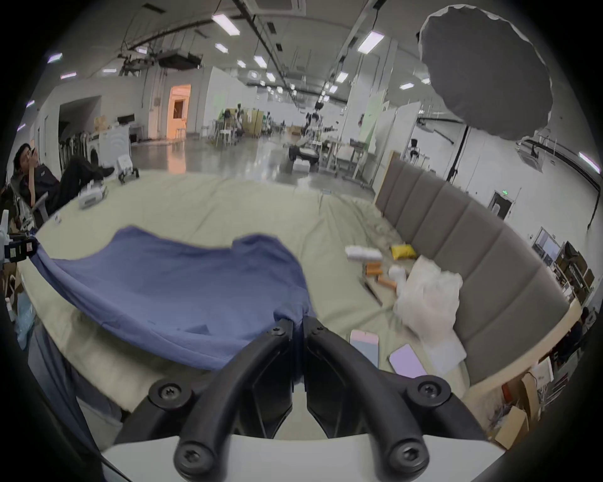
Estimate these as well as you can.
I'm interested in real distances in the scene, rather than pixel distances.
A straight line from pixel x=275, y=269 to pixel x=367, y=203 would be 33 in long.
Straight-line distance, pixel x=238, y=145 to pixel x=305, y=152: 97 in.
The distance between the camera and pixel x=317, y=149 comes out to 156 in.
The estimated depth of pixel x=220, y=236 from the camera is 21 in.
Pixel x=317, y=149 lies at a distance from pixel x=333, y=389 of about 180 in.
